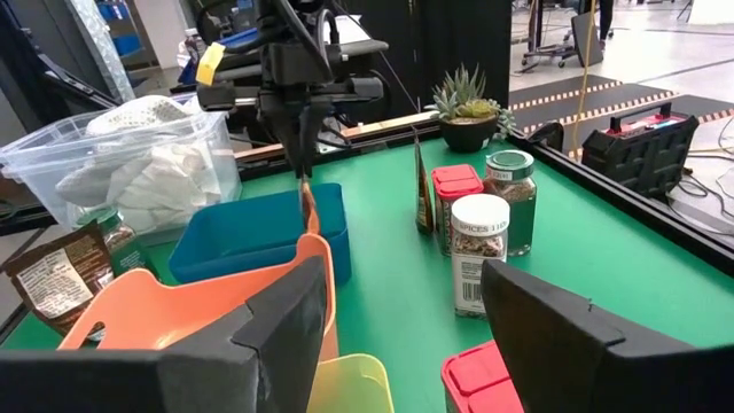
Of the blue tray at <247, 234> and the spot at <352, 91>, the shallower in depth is the spot at <352, 91>.
